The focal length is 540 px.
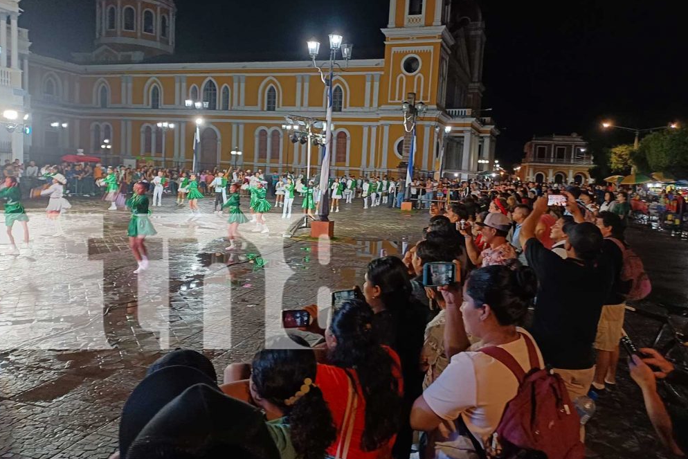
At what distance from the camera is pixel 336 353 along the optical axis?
211 centimetres

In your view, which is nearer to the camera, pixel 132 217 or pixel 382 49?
pixel 132 217

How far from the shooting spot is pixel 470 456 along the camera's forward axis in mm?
2202

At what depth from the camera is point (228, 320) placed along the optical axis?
6424 millimetres

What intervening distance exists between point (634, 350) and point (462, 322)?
0.88 m

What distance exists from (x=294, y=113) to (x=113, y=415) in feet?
142

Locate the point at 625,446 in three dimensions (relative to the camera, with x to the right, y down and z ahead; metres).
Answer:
(2.06, 1.59, 3.94)

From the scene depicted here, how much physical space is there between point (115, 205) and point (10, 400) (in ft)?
52.9

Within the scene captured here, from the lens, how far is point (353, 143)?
4384 centimetres

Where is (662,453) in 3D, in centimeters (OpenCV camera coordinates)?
(228, 161, 386)

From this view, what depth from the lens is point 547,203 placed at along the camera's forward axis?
159 inches

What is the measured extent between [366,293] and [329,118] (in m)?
11.3

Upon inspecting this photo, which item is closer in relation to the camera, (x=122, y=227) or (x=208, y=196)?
(x=122, y=227)

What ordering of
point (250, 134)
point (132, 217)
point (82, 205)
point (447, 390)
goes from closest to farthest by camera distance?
point (447, 390) < point (132, 217) < point (82, 205) < point (250, 134)

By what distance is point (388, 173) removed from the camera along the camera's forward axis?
133 ft

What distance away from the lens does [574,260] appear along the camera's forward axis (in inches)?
126

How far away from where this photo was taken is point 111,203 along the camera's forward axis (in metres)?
20.8

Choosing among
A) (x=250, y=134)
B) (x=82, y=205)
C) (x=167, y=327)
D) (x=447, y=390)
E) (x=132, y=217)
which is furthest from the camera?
(x=250, y=134)

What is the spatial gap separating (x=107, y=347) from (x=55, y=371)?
656 mm

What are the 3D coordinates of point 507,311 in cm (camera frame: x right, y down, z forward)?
(63, 32, 209)

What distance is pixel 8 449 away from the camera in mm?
3468

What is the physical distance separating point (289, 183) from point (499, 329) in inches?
641

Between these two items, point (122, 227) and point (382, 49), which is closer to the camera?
point (122, 227)
